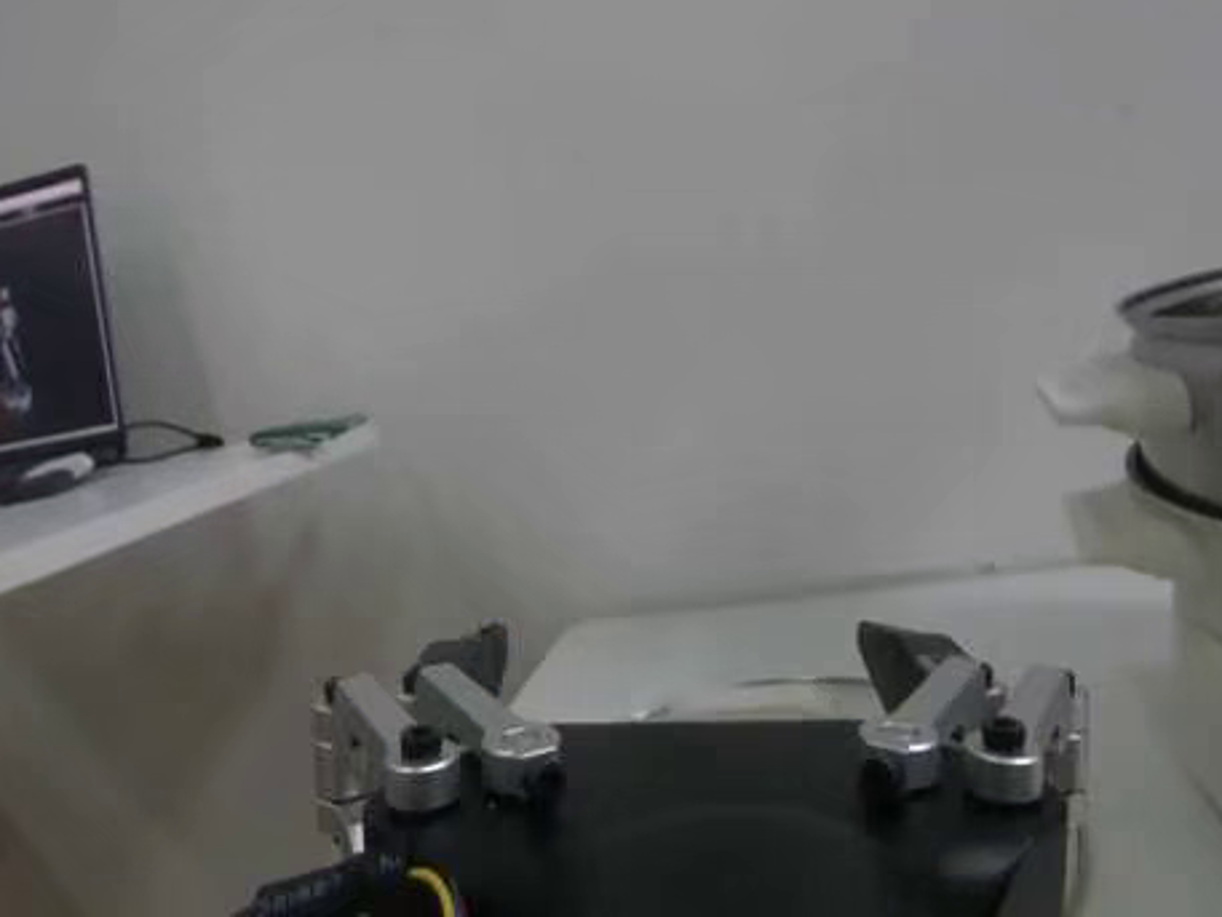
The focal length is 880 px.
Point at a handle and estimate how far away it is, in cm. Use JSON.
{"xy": [1121, 397], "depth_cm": 33.7}
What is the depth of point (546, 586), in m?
0.774
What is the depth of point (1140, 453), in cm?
39.1
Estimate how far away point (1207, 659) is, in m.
0.353
